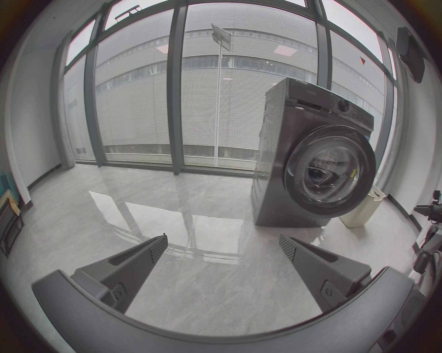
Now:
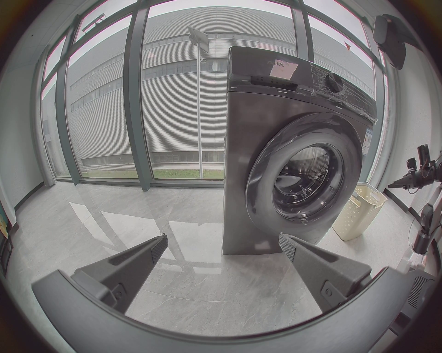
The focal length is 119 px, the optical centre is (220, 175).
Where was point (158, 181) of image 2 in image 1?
[188, 167]
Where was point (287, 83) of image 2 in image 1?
[315, 105]
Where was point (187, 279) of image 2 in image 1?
[226, 244]
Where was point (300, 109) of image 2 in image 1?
[322, 121]
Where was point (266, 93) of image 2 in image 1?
[304, 110]
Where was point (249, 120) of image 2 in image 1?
[293, 124]
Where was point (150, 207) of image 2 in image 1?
[185, 188]
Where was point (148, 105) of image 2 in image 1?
[187, 99]
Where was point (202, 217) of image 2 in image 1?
[232, 198]
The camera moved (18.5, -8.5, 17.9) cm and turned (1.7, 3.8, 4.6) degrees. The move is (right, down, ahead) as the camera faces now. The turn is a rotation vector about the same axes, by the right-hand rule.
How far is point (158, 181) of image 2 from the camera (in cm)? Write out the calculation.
Same point in image 1: (188, 167)
Lens distortion: too large to triangulate
Depth by eye ≈ 117.6 cm
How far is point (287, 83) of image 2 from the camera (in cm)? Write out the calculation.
Same point in image 1: (315, 105)
Lens distortion: too large to triangulate
Depth by eye ≈ 21.8 cm
